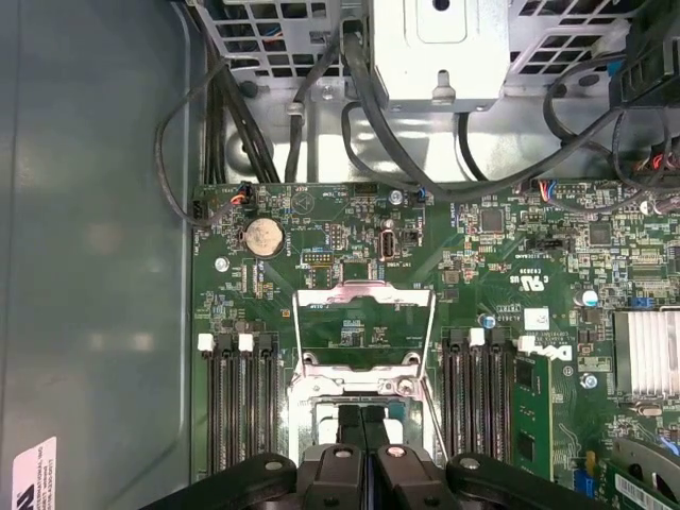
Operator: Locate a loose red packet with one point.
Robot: No loose red packet in view, so I can't say.
Operator: From the camera, how far is the spot at [218, 279]? [millimeters] No need to be exact.
Robot: around 228mm
Operator: In this picture, how far from the camera is the green board at [468, 276]? [millimeters] No need to be exact.
Robot: around 225mm
Operator: What depth would a depth sensor at the camera report for the cover at [361, 301]? [millimeters] No need to be exact.
Robot: around 228mm
Operator: Depth estimate for the spot at [627, 352], please. [millimeters] No need to be exact.
Robot: around 212mm
